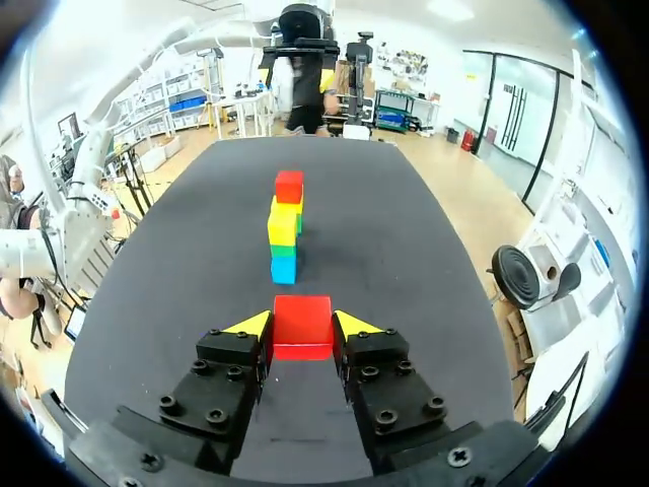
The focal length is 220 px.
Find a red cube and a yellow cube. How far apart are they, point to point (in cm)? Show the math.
Red cube: at (289, 182), depth ≈ 24.6 cm
Yellow cube: at (282, 220), depth ≈ 24.0 cm
Difference across the image ≈ 4.7 cm
Depth difference = 24.6 - 24.0 = 0.6 cm
Straight-line distance = √(difference across the image² + depth difference²) = √(4.7² + 0.6²) = 4.7 cm
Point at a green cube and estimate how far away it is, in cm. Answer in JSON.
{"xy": [278, 251], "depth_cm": 26.3}
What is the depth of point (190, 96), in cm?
326.2
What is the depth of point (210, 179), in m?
0.494
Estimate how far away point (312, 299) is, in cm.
11.0
